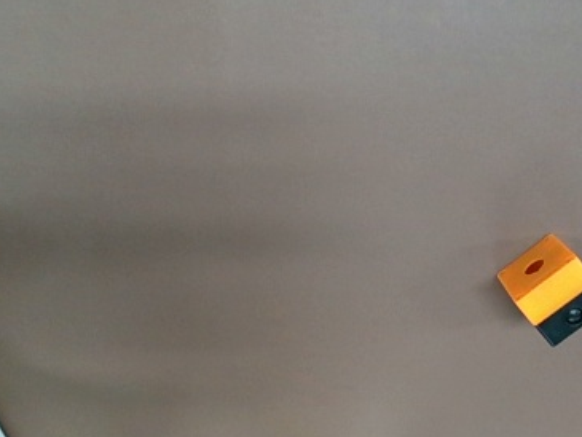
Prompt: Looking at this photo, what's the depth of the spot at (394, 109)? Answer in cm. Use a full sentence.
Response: The spot at (394, 109) appears at a camera distance of 59cm.

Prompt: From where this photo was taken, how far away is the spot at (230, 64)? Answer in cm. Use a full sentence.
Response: Along the camera's viewing axis, the spot at (230, 64) is 59cm out.

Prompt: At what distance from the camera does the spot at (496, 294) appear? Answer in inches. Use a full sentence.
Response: The z-distance from the camera to the spot at (496, 294) is 25in.

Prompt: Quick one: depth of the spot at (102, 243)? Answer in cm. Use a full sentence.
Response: The spot at (102, 243) has a depth from the camera of 65cm.

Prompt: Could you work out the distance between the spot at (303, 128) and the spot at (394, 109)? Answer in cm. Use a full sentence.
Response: In the real scene, the spot at (303, 128) and the spot at (394, 109) are separated by 9cm, point to point.

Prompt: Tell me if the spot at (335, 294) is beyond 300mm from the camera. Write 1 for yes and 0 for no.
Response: 1

